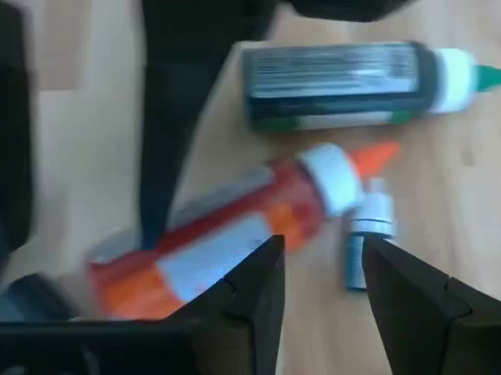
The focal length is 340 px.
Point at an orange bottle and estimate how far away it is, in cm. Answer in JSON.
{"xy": [296, 192], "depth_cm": 11.9}
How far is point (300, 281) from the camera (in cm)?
14.1
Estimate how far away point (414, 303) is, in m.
0.07
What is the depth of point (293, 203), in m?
0.12
